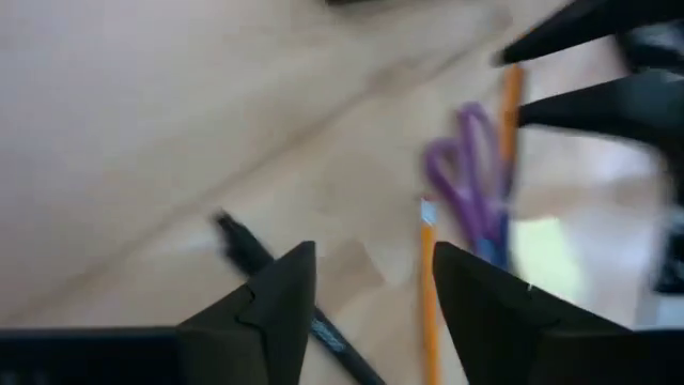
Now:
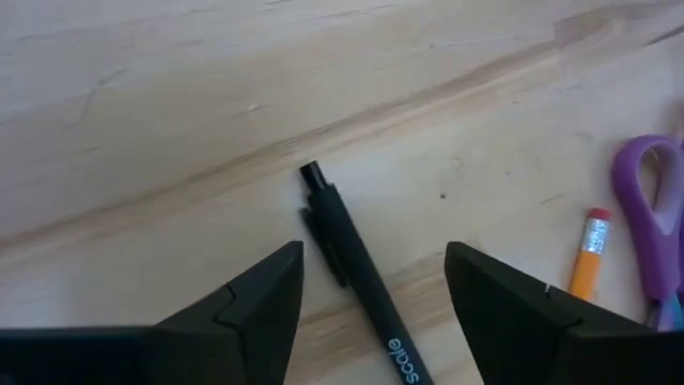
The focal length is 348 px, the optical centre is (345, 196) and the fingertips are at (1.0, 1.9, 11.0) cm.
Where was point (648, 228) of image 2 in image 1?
[456, 199]
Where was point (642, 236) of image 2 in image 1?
[455, 204]
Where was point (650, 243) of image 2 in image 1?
[460, 208]
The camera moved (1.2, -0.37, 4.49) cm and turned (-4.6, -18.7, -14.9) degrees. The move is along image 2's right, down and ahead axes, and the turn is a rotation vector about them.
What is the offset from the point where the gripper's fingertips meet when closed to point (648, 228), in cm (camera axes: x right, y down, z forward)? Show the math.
Match in image 1: (456, 199)
Lens distortion: too large to triangulate
Estimated depth ~ 16.7 cm
Right of the camera ~ 14.8 cm
Down from the camera ~ 1.6 cm
From the fingertips = (right, down, depth) - fingertips = (14.8, 1.6, 16.7) - (1.0, 1.9, 11.0) = (13.8, -0.3, 5.7) cm
Between the fingers? no
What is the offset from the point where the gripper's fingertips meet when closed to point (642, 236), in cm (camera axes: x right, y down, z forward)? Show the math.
Match in image 1: (455, 204)
Lens distortion: too large to triangulate
Estimated depth ~ 17.0 cm
Right of the camera ~ 14.8 cm
Down from the camera ~ 2.0 cm
From the fingertips = (right, down, depth) - fingertips = (14.8, 2.0, 17.0) - (1.0, 1.9, 11.0) = (13.8, 0.1, 6.0) cm
Between the fingers? no
